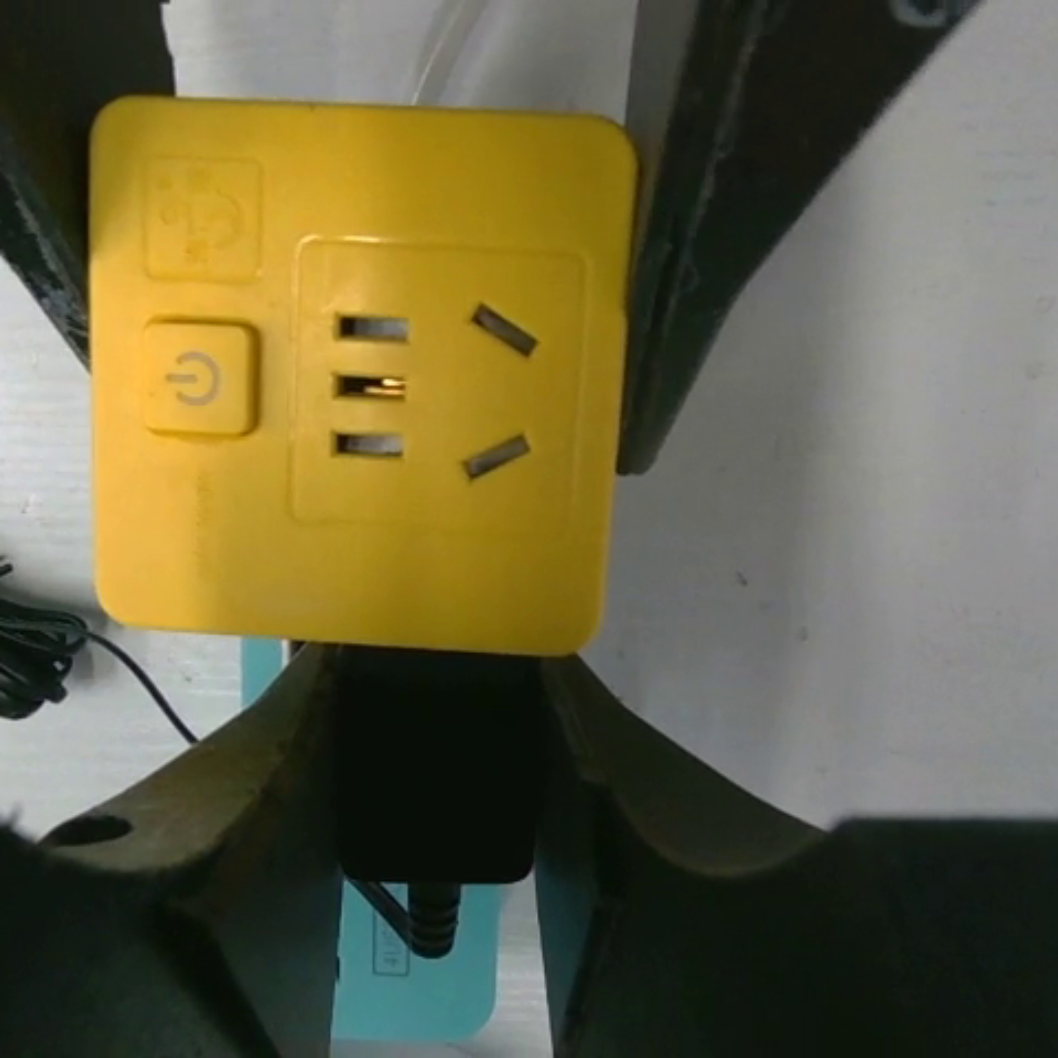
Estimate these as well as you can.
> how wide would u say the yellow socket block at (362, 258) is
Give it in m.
It measures about 0.052 m.
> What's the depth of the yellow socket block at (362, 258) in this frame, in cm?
Estimated at 8.9 cm.
